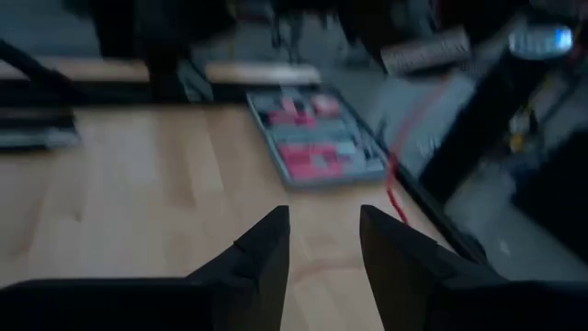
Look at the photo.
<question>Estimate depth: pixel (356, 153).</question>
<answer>Looks like 53.3 cm.</answer>
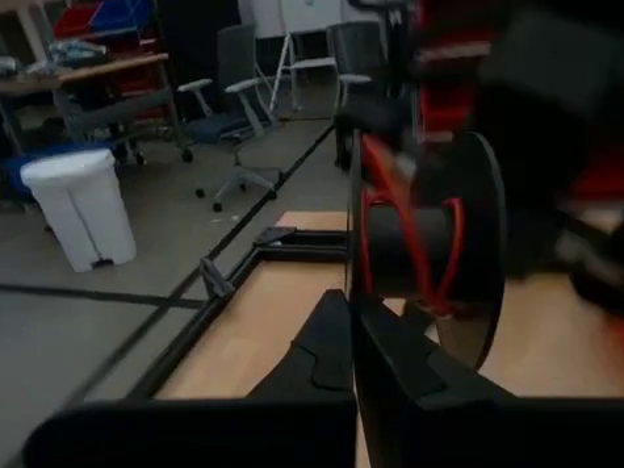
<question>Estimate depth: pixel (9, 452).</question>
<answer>Looks like 139.7 cm.</answer>
